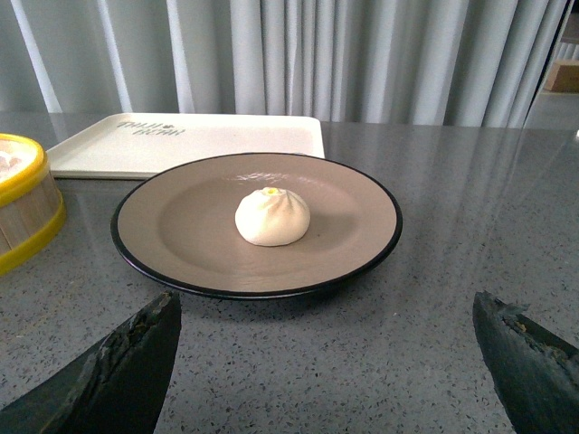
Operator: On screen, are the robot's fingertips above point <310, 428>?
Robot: Yes.
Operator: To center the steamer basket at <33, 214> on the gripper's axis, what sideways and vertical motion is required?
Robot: Shift 22.9 cm to the left and 7.8 cm down.
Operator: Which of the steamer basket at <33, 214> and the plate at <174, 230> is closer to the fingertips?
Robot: The plate sits closer.
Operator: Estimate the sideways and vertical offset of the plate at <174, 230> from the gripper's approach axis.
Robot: The in-plane displacement from the gripper axis to the plate at <174, 230> amounts to 10.2 cm to the left and 8.3 cm down.
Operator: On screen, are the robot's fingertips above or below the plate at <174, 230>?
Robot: In the shot, the robot's fingertips are below the plate at <174, 230>.
